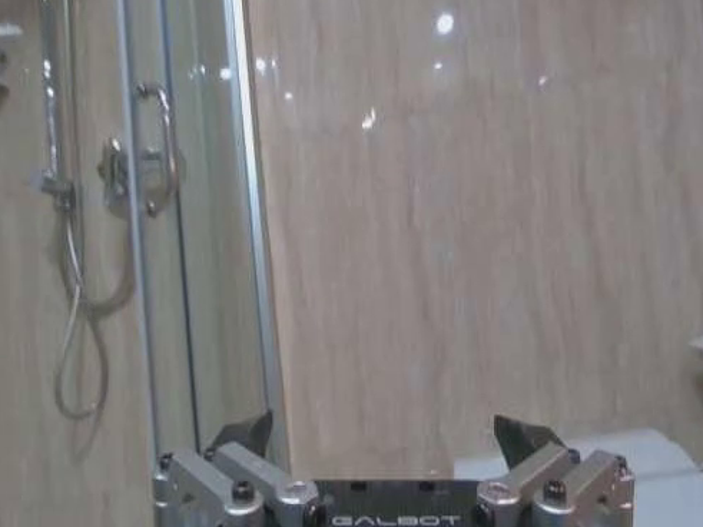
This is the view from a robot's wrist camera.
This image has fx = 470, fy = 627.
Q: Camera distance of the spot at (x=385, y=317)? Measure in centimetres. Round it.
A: Depth: 104 centimetres.
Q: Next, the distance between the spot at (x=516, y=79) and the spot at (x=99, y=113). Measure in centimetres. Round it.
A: That's roughly 98 centimetres.
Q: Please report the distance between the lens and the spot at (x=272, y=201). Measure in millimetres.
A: The spot at (x=272, y=201) sits about 1096 millimetres away.
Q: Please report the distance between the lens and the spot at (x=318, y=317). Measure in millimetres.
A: That's 1065 millimetres.
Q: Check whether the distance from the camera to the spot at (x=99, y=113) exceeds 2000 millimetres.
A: Nope.
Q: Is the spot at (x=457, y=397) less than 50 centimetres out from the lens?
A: Nope.
